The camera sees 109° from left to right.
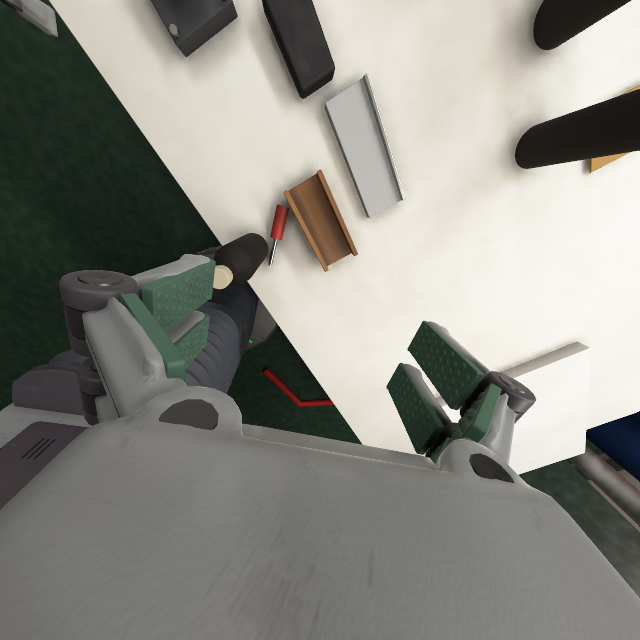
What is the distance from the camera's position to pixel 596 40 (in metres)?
0.42

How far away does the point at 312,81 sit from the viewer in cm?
39.1

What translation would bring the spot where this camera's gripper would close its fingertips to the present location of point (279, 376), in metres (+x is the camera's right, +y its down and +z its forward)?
(-0.316, 0.439, 1.665)

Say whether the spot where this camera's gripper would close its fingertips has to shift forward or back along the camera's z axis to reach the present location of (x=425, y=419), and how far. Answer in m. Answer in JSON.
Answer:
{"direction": "back", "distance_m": 0.022}

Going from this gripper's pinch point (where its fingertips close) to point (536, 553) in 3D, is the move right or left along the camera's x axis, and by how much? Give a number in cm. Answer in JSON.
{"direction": "right", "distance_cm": 3.4}

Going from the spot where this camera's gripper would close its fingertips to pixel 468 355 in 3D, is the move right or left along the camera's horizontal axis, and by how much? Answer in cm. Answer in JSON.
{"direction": "right", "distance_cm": 6.8}

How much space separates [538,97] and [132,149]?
5.088 ft

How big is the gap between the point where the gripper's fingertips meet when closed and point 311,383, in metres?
1.79

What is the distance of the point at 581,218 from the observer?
22.13 inches

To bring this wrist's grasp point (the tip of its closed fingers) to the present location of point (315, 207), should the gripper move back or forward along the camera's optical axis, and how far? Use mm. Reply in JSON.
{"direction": "forward", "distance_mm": 363}

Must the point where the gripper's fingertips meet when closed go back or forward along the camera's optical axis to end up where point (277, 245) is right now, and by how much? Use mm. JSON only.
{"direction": "forward", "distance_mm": 415}

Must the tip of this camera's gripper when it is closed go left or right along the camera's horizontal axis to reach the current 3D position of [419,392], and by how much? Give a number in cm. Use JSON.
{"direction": "right", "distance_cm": 5.5}

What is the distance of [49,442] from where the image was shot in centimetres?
39.2

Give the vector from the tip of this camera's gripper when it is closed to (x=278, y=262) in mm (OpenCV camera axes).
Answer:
(-99, -149, 433)

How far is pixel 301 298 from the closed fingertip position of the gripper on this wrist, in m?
0.49

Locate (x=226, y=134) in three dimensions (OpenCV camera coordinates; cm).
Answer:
(-18.3, -36.3, 44.5)

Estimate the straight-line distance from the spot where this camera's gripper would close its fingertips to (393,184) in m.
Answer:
0.49

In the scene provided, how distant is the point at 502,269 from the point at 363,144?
18.97 inches

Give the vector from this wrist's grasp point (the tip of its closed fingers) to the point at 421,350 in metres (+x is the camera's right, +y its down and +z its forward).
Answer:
(0.058, 0.009, -0.007)

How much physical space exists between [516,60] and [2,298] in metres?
2.52
